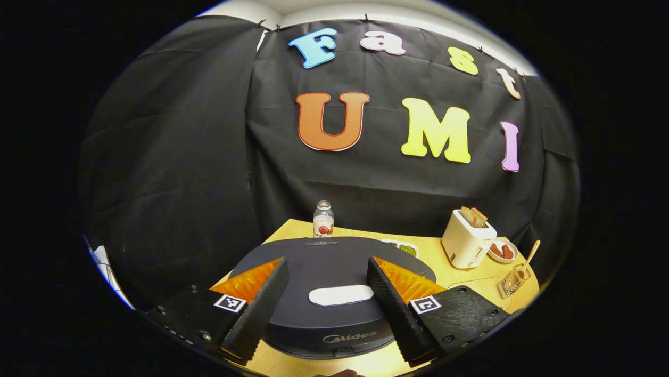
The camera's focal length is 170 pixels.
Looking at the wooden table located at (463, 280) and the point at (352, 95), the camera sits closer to the wooden table located at (463, 280).
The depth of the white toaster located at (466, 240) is thirty-eight centimetres.
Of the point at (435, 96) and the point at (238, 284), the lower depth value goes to the point at (238, 284).
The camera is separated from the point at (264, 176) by eighty centimetres.
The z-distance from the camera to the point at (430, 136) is sixty-two centimetres.
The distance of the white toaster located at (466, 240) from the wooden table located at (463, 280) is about fifteen centimetres.
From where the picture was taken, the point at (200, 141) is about fifty-one centimetres away.
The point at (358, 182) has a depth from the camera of seventy-two centimetres.
